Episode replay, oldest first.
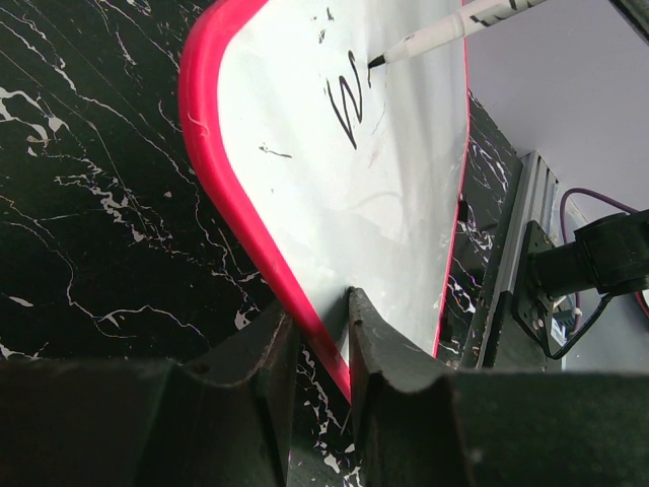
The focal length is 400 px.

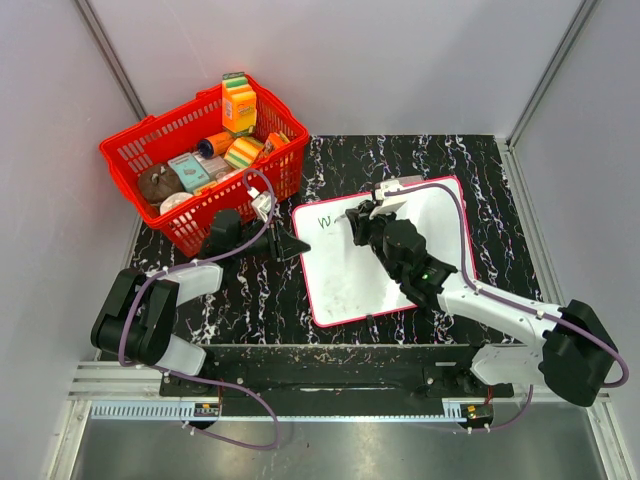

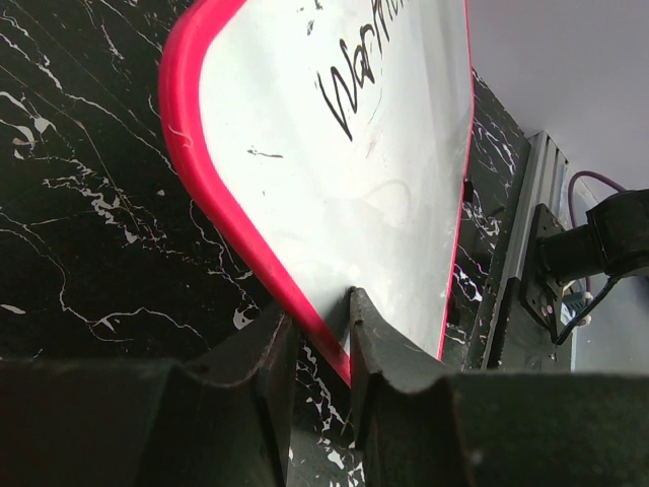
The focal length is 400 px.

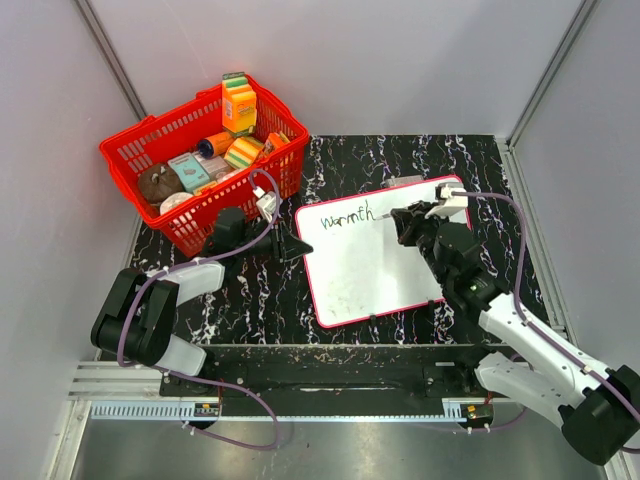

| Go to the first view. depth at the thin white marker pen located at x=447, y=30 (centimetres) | 14.4 |
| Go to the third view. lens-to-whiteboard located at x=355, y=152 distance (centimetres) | 14.9 |
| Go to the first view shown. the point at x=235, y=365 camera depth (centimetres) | 7.8 |
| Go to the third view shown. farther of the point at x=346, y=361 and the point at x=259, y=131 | point at x=346, y=361 |
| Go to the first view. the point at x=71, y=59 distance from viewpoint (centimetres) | 25.4 |
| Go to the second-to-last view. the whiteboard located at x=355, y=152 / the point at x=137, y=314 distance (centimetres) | 15.5 |
